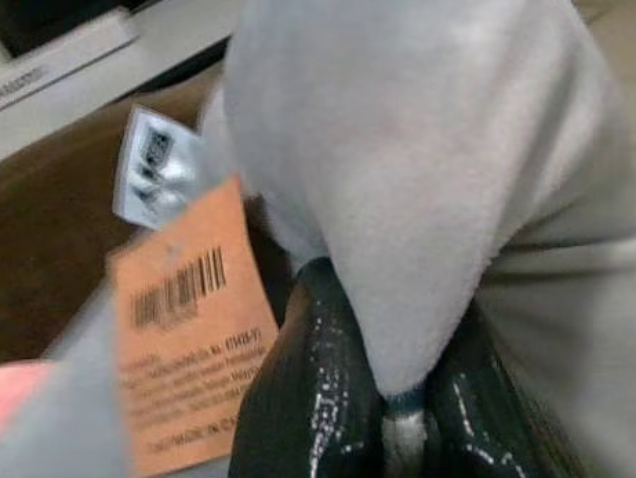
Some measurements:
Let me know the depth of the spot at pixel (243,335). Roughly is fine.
Estimated at 11 centimeters.
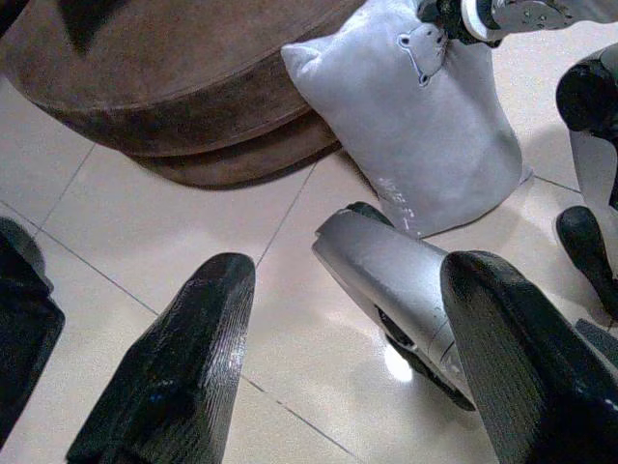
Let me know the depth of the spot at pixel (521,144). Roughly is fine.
Estimated at 69 centimeters.
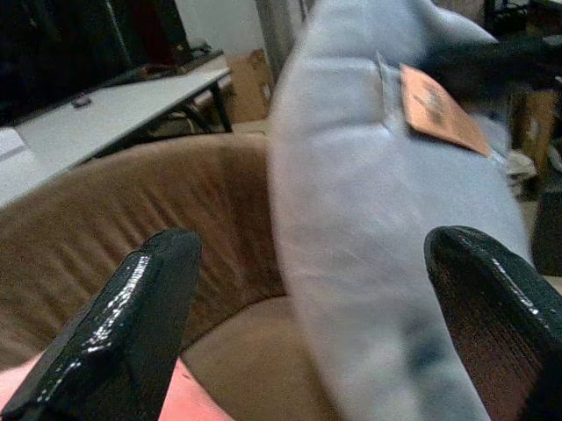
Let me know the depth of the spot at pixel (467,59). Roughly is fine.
Estimated at 20 centimeters.
